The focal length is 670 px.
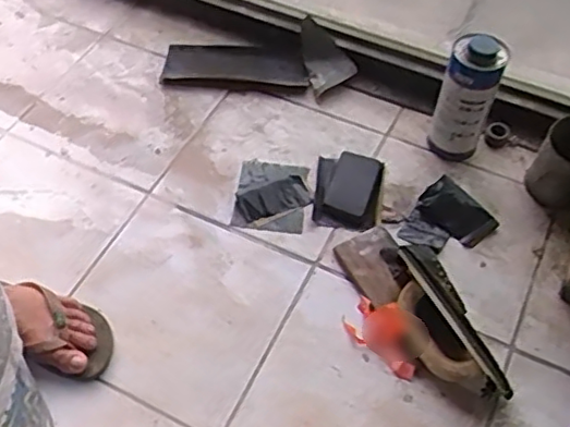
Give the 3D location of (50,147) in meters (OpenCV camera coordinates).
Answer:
(-0.431, -0.121, 1.219)

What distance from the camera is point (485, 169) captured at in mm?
1170

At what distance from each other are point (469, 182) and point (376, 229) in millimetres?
202

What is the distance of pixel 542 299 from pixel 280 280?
0.391 meters

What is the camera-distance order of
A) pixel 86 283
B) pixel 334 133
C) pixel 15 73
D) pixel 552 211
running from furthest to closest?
pixel 15 73, pixel 334 133, pixel 552 211, pixel 86 283

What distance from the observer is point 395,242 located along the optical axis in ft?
3.526

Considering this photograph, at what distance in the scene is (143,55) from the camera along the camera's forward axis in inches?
54.66

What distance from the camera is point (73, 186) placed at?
1.154m

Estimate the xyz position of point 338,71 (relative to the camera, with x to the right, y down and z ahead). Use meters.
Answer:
(0.100, -0.268, 1.272)

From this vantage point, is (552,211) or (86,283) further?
(552,211)

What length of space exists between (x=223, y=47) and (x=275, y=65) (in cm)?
11.4

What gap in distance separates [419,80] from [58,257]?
0.724 m

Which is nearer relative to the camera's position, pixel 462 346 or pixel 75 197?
pixel 462 346

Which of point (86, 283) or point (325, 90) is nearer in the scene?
point (86, 283)

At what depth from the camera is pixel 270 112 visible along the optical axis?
4.207 feet

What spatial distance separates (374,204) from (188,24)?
0.597 metres

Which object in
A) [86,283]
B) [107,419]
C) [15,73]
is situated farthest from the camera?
[15,73]

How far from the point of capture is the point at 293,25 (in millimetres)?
1362

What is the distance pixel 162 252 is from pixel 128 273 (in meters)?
0.067

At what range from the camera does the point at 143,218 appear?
3.635ft

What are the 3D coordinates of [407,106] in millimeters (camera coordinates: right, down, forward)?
(228, -201, 1267)

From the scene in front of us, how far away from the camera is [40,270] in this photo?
41.19 inches

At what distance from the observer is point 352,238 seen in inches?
42.86
